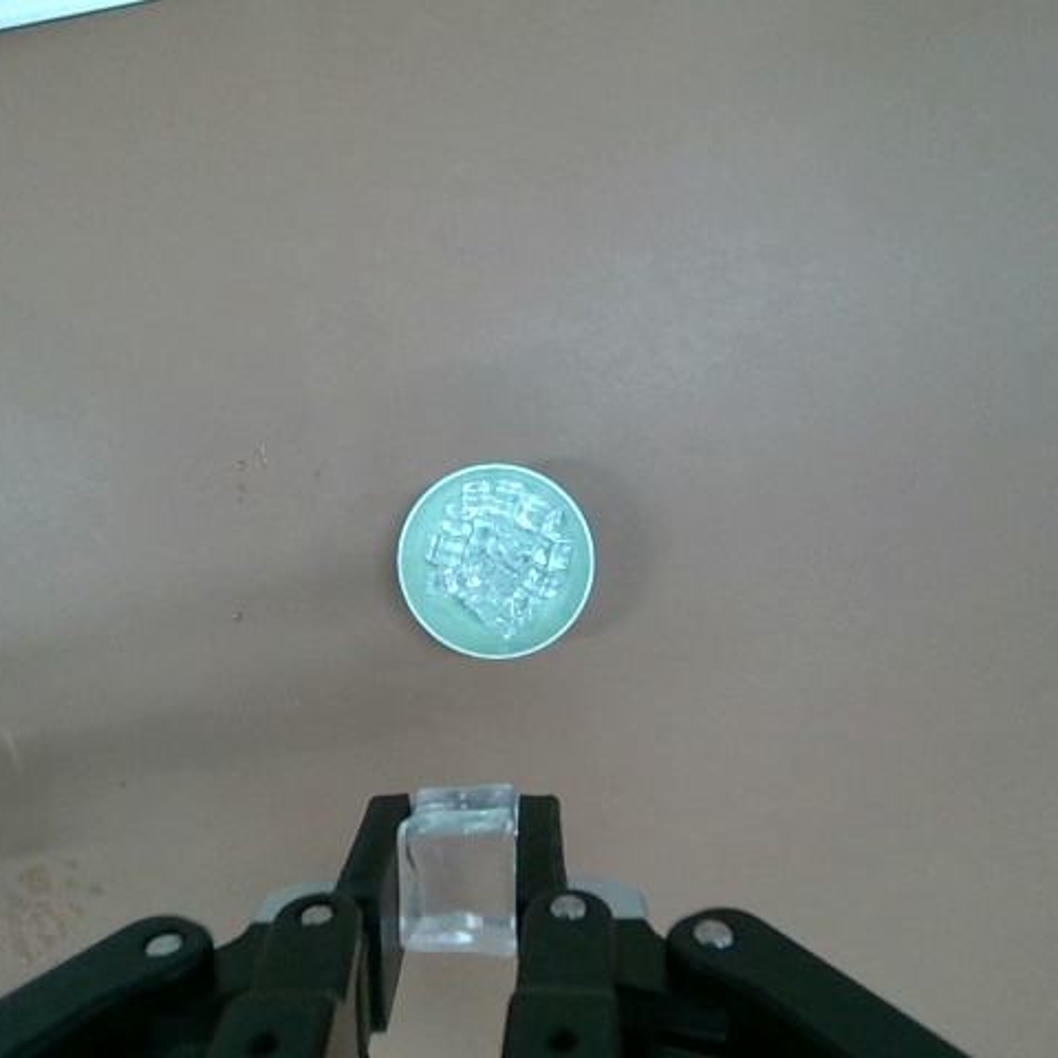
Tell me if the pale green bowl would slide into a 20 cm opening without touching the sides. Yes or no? Yes
